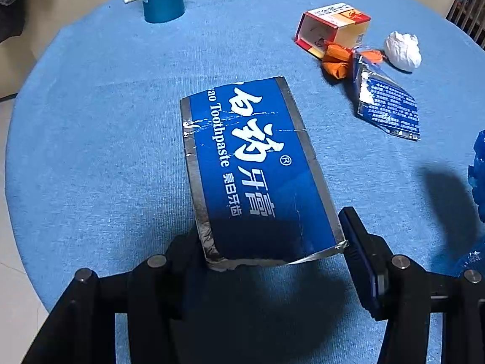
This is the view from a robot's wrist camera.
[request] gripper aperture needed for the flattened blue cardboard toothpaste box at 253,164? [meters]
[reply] 0.053 m
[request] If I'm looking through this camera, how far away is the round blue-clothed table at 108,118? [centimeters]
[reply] 20.5 cm
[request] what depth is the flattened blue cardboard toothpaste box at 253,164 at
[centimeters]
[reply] 10.5 cm
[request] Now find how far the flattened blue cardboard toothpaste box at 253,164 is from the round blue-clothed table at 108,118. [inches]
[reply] 7.1 in
